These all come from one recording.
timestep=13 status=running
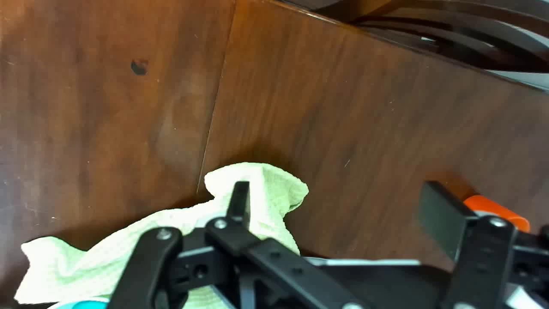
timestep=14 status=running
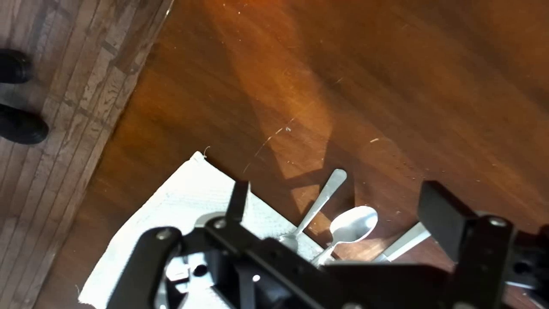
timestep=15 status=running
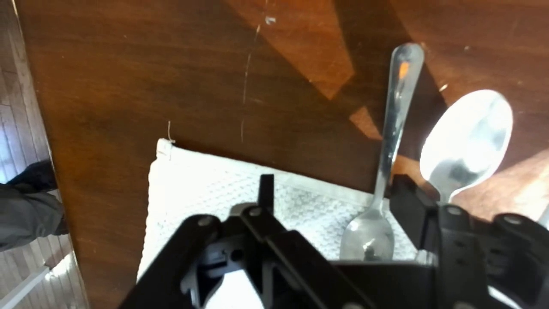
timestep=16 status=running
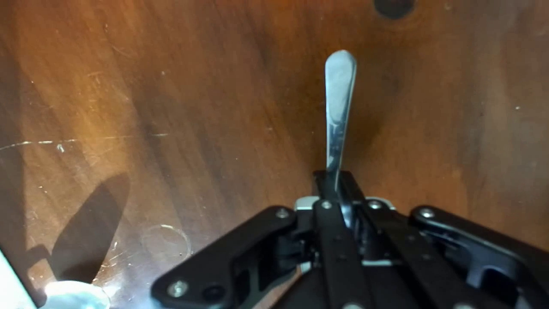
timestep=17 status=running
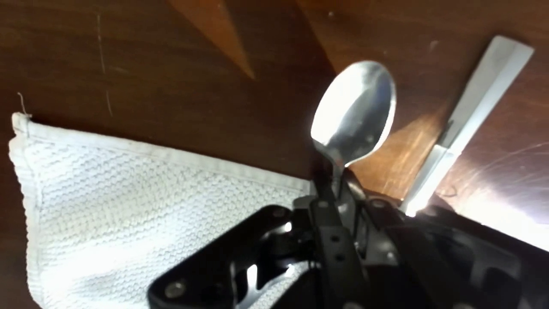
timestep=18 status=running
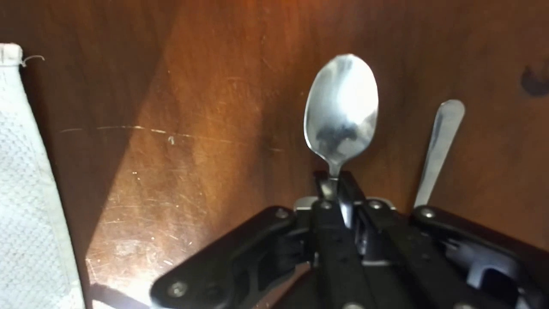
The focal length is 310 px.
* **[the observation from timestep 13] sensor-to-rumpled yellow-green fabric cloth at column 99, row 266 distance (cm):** 45
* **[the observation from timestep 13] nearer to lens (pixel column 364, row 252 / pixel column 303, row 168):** pixel column 303, row 168
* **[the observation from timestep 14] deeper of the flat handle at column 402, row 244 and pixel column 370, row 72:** flat handle at column 402, row 244
